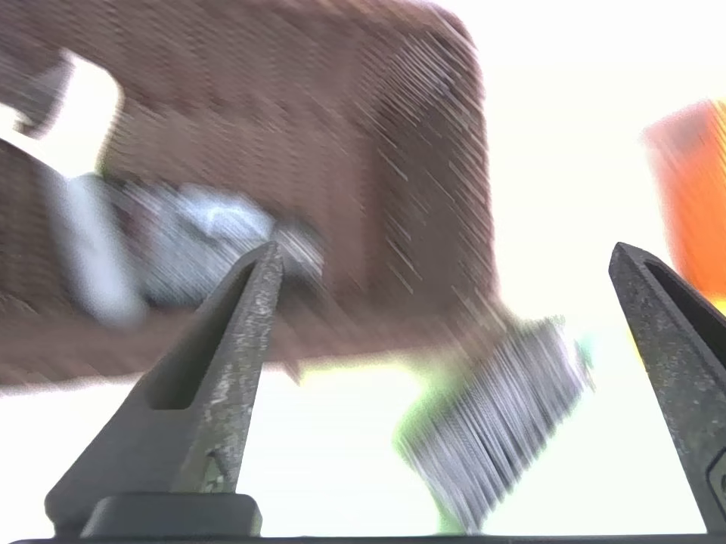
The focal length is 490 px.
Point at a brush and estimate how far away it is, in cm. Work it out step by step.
Position in the image: (473, 435)
Endpoints: (430, 490), (561, 324)
Apparent size = sqrt((561 - 430)**2 + (490 - 324)**2) = 211 px
Real size ~ 13.6 cm
Distance = focal length * real size / apparent size = 490 * 13.6 / 211 = 31.6 cm
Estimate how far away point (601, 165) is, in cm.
42.7
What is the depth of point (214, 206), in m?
0.303
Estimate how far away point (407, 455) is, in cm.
31.3
